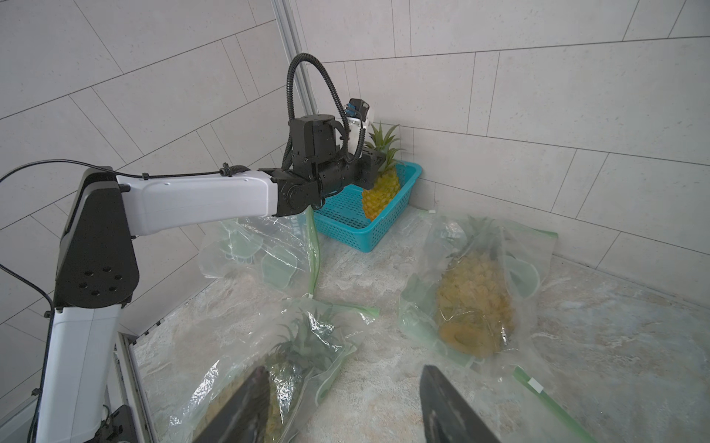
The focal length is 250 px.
Query: can u tell if the bag @ (467, 300) is left or right of gripper
Result: My answer: right.
Query: What's the forward offset of the bag @ (467, 300) from the fingertips along the tool axis?
Result: 8.5 in.
